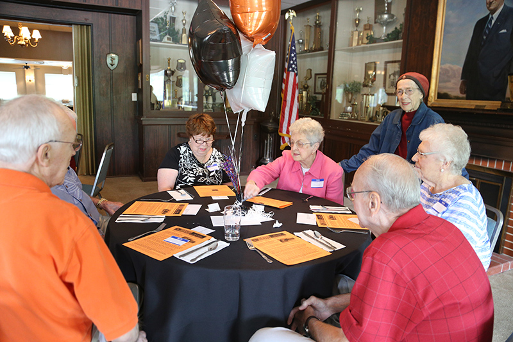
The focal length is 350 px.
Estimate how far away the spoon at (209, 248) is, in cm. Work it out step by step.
Opposite edges: (189, 261), (218, 243)
Actual size parallel to the image plane ≈ 13.9 cm
Apparent size = √((218 − 189)² + (261 − 243)²) = 34 px
Depth = focal length × actual size ÷ apparent size = 350 × 13.9 ÷ 34 = 143.1 cm
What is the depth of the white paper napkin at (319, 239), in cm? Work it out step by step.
Opposite edges: (293, 233), (345, 246)
Actual size parallel to the image plane ≈ 24.2 cm
Apparent size = √((345 − 293)² + (246 − 233)²) = 54 px
Depth = focal length × actual size ÷ apparent size = 350 × 24.2 ÷ 54 = 156.9 cm
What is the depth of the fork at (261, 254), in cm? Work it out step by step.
Opposite edges: (244, 239), (270, 263)
Actual size parallel to the image plane ≈ 14.8 cm
Apparent size = √((270 − 244)² + (263 − 239)²) = 35 px
Depth = focal length × actual size ÷ apparent size = 350 × 14.8 ÷ 35 = 148.0 cm
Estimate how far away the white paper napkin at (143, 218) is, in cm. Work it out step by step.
Opposite edges: (116, 218), (164, 219)
Actual size parallel to the image plane ≈ 24.4 cm
Apparent size = √((164 − 116)² + (219 − 218)²) = 48 px
Depth = focal length × actual size ÷ apparent size = 350 × 24.4 ÷ 48 = 177.9 cm
